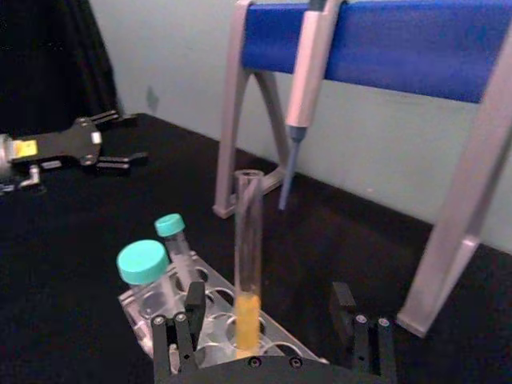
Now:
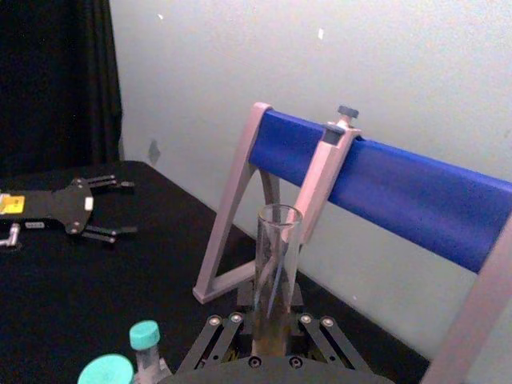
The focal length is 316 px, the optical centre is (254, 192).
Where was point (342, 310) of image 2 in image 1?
[359, 203]
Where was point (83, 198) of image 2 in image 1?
[90, 133]
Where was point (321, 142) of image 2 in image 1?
[307, 13]
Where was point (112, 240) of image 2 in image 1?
[126, 166]
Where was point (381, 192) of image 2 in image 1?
[376, 52]
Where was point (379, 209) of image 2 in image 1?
[376, 70]
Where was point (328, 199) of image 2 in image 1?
[324, 77]
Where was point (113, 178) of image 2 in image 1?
[114, 112]
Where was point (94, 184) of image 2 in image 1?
[97, 121]
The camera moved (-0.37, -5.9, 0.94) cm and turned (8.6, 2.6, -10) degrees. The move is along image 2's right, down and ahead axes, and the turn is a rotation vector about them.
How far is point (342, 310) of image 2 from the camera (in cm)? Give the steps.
Match in image 1: (359, 203)
Lens distortion: small
Without the rotation = (359, 203) rotated by (-8.6, -2.6, 10) degrees = (338, 267)
Shift in y = 267 - 310 = -43 px
Pixels from centre = 267 - 192 = 75 px
Depth = (focal length · move down - pixels from centre · move ahead) / shift = (316 · (-5.9) - 75 · 0.94) / (-43) = (-1864.4 - 70.5) / (-43) = -1934.9 / (-43) = 45.0 cm
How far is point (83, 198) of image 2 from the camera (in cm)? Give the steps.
Match in image 1: (90, 133)
Lens distortion: small
Without the rotation = (90, 133) rotated by (-8.6, -2.6, 10) degrees = (84, 151)
Shift in y = 151 - 198 = -47 px
Pixels from centre = 151 - 192 = -41 px
Depth = (focal length · move down - pixels from centre · move ahead) / shift = (316 · (-5.9) - (-41) · 0.94) / (-47) = (-1864.4 - (-38.54)) / (-47) = -1825.86 / (-47) = 38.8 cm
